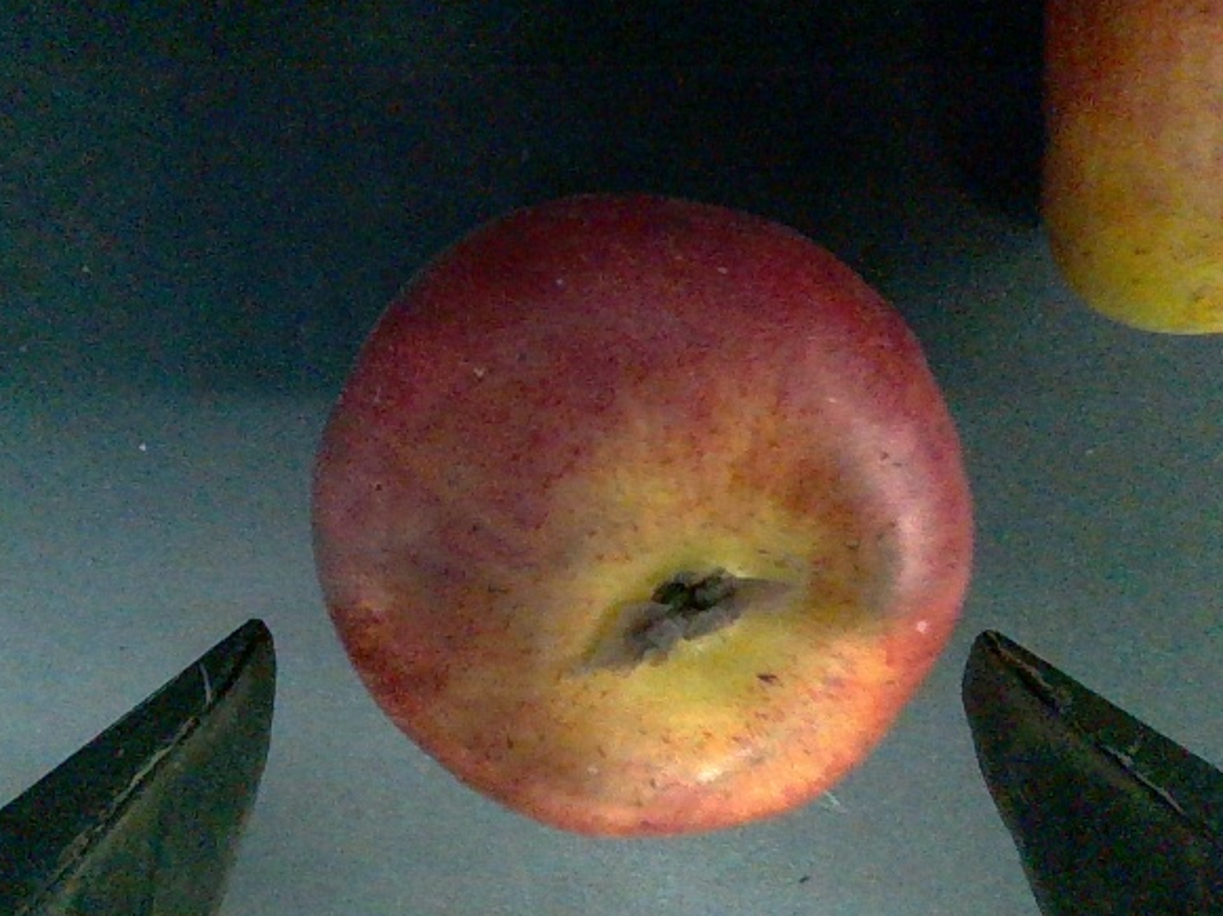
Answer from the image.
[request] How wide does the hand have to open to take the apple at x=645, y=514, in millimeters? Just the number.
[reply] 67
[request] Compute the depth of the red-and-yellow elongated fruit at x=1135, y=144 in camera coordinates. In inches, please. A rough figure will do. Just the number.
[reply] 4
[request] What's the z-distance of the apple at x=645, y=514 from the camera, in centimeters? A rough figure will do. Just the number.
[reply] 8
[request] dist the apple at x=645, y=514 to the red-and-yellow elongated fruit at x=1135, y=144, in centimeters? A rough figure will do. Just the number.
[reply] 8
